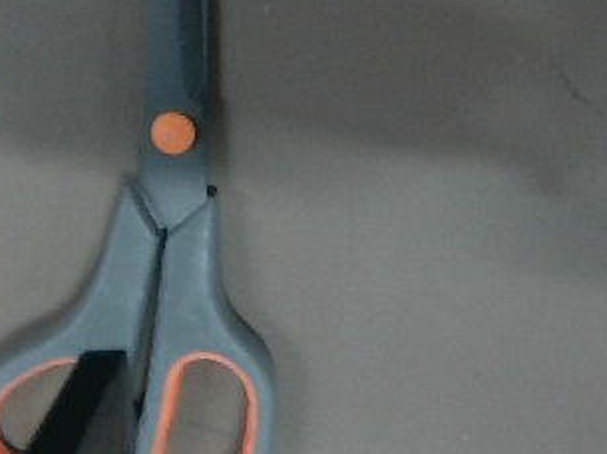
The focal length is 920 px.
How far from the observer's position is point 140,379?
0.222 m

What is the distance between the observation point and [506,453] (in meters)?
0.227

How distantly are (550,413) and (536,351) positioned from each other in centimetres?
1.7

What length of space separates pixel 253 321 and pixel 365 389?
1.23 inches

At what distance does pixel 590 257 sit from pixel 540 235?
0.041 feet

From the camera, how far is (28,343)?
224 millimetres

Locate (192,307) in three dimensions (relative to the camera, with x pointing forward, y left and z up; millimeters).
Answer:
(215, 25, -18)

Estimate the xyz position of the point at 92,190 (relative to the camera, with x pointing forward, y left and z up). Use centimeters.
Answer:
(21.3, 4.8, 0.9)

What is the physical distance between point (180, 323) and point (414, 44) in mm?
83

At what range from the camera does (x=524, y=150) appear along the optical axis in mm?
201

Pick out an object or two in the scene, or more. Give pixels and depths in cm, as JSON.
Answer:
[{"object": "scissors", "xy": [168, 257], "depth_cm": 21.1}]

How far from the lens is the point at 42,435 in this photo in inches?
4.65

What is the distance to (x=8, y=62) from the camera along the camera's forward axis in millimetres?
202

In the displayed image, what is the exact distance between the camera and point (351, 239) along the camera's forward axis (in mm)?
211

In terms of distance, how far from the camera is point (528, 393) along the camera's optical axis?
222 mm
